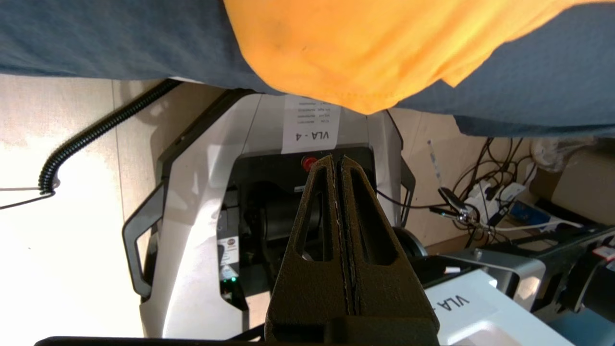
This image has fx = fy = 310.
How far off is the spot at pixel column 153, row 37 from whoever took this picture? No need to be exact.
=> 140 mm.
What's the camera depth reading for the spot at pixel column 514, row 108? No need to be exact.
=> 270 mm, roughly.
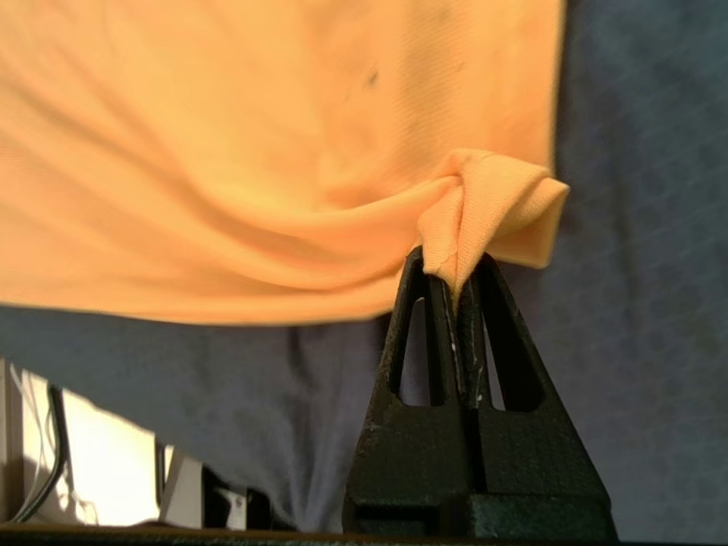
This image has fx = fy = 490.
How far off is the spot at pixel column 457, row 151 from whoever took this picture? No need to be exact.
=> 136 mm.
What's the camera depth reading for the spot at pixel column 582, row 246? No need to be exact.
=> 135 mm, roughly.
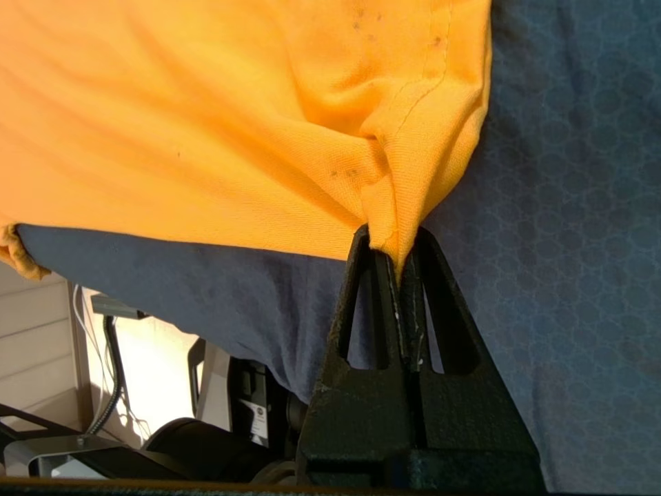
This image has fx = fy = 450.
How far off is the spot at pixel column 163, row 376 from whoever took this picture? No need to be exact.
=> 1213 mm.
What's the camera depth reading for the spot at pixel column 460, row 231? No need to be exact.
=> 152 mm, roughly.
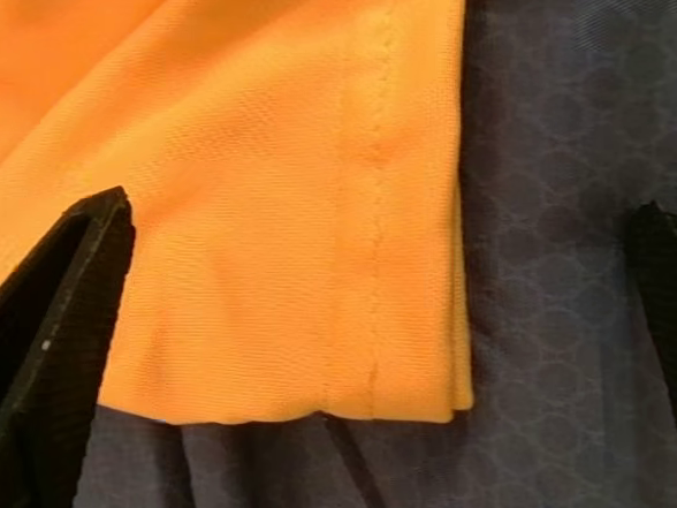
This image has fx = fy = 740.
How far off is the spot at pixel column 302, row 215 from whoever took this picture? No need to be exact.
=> 138 mm.
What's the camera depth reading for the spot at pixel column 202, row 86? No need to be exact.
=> 140 mm, roughly.
